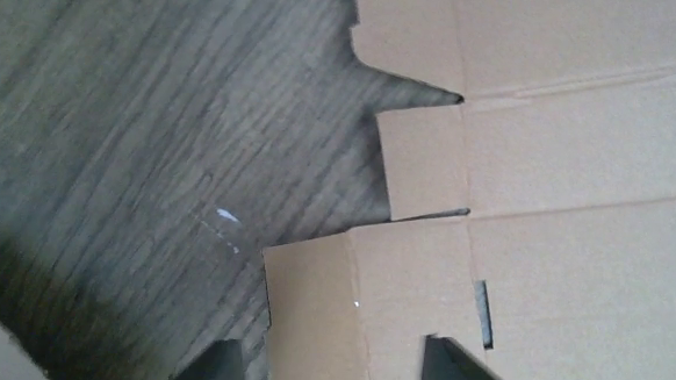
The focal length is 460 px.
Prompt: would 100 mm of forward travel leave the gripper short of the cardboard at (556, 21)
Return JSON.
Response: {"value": true}

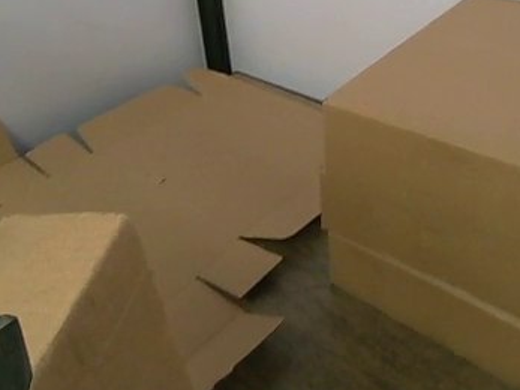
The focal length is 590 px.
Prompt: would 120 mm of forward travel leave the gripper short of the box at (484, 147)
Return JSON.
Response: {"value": true}

